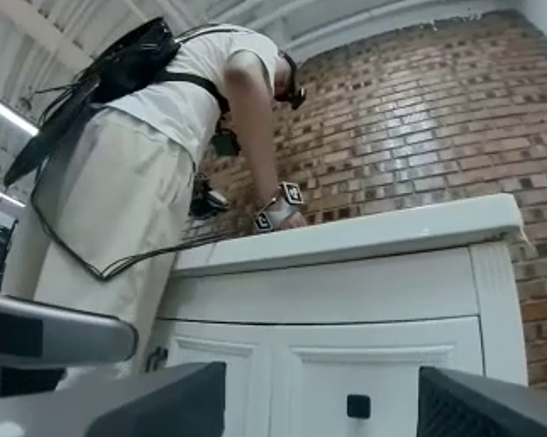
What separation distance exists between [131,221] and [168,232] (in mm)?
76

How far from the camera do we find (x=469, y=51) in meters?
0.914

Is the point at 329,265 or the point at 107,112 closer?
the point at 329,265

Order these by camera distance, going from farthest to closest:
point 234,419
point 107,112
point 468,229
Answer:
point 107,112 → point 234,419 → point 468,229

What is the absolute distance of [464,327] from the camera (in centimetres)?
22.5

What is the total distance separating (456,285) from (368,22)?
1871mm

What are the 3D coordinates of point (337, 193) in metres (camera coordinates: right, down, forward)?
(0.253, -0.101, 0.994)

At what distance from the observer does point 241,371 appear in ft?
1.218

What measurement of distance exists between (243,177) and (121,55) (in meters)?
0.940

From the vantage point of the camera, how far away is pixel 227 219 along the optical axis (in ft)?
4.398

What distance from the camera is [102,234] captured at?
0.420m

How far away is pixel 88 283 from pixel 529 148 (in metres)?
1.234

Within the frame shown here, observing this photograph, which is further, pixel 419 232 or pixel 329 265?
pixel 329 265

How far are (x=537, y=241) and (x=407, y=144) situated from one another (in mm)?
579

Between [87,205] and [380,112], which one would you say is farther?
[380,112]

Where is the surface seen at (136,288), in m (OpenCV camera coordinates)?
(-0.236, 0.114, 0.409)

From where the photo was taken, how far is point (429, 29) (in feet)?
3.752

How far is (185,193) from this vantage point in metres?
0.550

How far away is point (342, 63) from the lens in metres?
1.418

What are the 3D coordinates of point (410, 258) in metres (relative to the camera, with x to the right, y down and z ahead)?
(0.181, 0.051, 0.304)

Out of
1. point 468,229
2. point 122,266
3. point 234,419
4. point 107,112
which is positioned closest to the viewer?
point 468,229

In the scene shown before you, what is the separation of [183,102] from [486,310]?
688 mm

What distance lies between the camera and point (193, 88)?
2.011 feet
